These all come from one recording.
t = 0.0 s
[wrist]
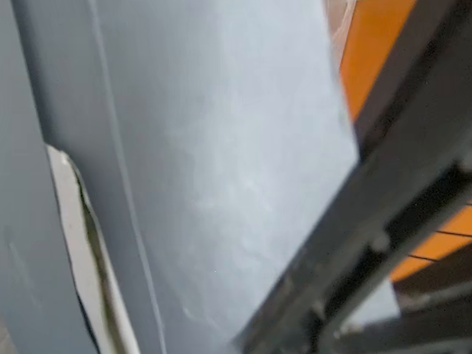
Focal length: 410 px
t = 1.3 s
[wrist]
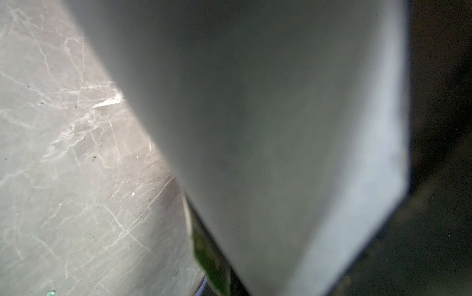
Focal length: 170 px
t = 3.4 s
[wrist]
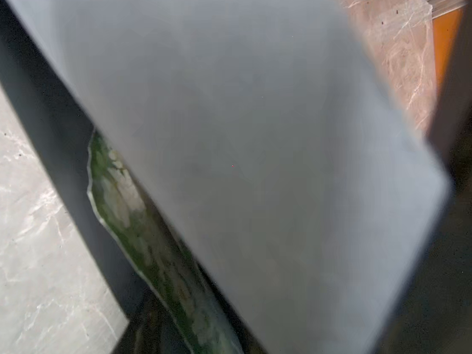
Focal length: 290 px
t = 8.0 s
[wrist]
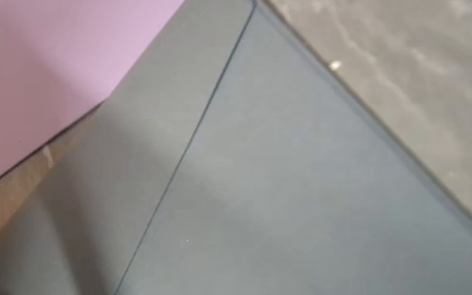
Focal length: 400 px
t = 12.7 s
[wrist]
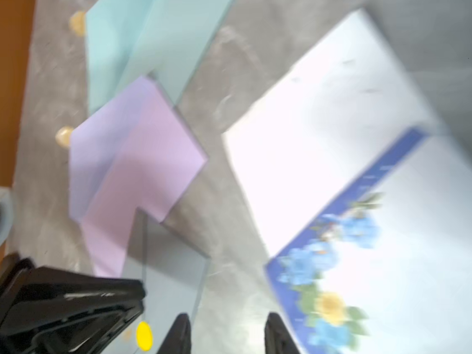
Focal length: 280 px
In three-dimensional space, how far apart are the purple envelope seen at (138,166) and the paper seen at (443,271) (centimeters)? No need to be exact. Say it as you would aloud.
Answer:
Twenty-eight centimetres.
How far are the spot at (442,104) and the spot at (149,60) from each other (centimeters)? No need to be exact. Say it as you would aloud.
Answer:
Twenty-eight centimetres.
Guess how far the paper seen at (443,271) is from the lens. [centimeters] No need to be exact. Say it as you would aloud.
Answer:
Fifteen centimetres.
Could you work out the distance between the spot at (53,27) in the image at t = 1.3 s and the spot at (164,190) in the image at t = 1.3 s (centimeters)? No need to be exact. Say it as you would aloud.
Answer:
Seventeen centimetres.
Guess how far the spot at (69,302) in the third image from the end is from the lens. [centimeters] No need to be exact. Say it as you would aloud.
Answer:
Sixteen centimetres.
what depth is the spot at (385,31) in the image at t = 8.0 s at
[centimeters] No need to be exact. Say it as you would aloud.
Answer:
Nine centimetres.
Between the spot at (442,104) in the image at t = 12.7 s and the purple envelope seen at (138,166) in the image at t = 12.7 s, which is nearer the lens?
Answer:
The spot at (442,104) in the image at t = 12.7 s.
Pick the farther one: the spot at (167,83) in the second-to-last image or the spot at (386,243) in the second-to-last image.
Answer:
The spot at (167,83) in the second-to-last image.
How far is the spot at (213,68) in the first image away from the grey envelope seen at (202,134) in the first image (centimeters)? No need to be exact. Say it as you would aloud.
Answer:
One centimetre.
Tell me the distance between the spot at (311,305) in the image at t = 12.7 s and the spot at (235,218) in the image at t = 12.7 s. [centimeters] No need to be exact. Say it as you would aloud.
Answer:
Eight centimetres.
